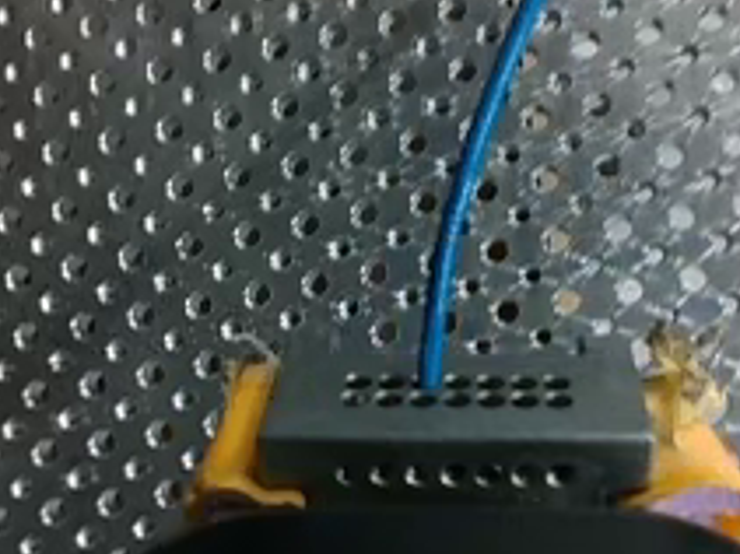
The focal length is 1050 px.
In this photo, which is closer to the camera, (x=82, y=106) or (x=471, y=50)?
(x=471, y=50)

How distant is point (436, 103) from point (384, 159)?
0.025m

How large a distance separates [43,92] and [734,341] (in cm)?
24.5

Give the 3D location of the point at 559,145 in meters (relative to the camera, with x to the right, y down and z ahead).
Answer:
(0.061, -0.042, 0.336)

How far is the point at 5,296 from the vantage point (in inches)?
14.49

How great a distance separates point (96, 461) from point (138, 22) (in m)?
0.148

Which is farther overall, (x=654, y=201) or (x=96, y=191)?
(x=96, y=191)

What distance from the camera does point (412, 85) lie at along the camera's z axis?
0.351 metres

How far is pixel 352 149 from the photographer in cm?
35.1

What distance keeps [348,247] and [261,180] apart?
37 millimetres

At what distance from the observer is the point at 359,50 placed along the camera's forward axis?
352mm

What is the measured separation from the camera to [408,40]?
34.9cm

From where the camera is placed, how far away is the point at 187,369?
0.353 meters

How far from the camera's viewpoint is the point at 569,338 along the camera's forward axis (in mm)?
329

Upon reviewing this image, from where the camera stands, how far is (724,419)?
1.036 feet

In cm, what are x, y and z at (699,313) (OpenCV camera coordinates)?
(10.3, 1.1, 32.1)

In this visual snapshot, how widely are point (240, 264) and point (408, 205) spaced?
0.059 m

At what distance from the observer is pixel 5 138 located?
0.373 m

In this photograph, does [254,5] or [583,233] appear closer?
[583,233]

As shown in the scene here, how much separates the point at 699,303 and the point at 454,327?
0.078m

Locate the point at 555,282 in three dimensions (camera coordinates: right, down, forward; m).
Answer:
(0.059, 0.002, 0.331)
